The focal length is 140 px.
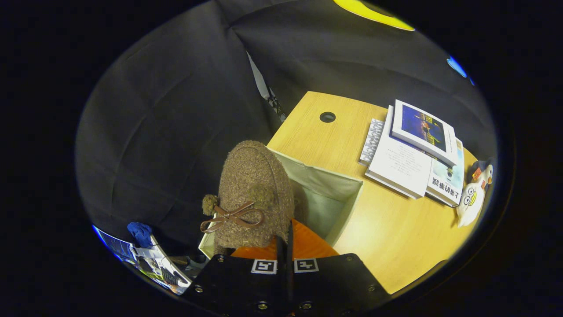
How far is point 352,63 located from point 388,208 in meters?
0.565

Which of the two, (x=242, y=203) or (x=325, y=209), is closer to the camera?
(x=242, y=203)

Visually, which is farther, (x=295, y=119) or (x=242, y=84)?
(x=242, y=84)

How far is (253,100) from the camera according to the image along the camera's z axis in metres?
0.775

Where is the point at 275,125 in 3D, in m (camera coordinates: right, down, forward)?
(-0.082, -0.332, 1.049)

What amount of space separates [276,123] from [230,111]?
422 millimetres

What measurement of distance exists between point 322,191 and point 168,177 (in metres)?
0.704

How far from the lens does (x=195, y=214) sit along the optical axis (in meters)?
0.740

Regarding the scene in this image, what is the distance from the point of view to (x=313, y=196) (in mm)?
362

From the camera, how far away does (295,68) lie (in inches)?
20.62

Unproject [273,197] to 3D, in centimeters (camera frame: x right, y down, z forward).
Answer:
(-1.1, 3.3, 11.9)

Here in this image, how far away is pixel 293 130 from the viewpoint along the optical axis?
0.505 meters

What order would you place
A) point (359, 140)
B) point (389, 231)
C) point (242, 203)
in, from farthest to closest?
point (359, 140) > point (389, 231) > point (242, 203)

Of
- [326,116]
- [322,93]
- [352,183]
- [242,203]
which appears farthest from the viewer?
[322,93]

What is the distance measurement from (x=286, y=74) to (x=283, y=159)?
59.4cm

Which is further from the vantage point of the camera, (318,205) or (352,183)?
(318,205)

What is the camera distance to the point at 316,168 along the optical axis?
0.750 feet

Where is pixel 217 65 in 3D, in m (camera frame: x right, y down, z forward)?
(-0.333, -0.545, 0.476)

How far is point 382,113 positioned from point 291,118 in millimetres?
368

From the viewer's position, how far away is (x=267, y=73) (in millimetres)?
640

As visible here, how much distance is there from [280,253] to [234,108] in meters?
0.799

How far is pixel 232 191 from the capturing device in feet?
0.402

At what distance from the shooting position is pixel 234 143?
32.35 inches
